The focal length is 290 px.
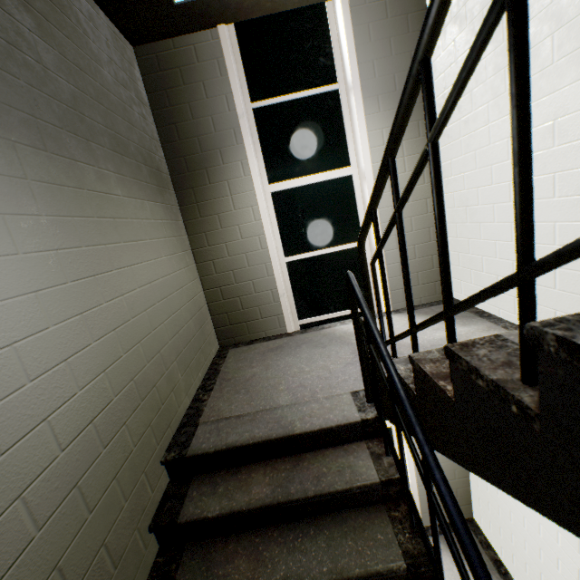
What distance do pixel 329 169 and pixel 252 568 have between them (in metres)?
3.52

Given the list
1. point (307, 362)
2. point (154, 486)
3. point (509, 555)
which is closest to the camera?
point (154, 486)

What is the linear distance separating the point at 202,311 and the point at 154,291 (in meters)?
1.06

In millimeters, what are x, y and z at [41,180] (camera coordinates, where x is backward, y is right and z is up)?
(-1421, -1219, 535)

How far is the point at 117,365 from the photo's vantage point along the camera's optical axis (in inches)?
66.4

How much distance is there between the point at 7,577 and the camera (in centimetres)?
94

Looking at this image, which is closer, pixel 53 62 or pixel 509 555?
pixel 53 62

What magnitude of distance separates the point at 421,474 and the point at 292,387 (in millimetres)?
1370

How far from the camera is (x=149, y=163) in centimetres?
274

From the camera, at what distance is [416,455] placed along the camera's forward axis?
1.20m

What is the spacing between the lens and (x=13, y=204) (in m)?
1.24

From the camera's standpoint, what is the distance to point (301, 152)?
338 centimetres

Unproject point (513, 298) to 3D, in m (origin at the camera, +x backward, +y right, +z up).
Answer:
(-2.61, 2.01, -0.08)

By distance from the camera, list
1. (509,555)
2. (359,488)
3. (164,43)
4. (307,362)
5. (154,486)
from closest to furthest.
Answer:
(359,488) < (154,486) < (307,362) < (164,43) < (509,555)

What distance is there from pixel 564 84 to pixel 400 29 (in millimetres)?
1916

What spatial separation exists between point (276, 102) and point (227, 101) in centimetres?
56

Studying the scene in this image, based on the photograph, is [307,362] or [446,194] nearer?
[307,362]

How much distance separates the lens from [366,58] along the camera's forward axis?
3.03m

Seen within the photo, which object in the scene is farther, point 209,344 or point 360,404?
point 209,344

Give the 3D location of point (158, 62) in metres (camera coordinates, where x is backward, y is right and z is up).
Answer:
(-2.99, -1.36, 2.34)

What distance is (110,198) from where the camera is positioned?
6.49ft

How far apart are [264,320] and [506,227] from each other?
2632mm

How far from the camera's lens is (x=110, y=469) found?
146cm
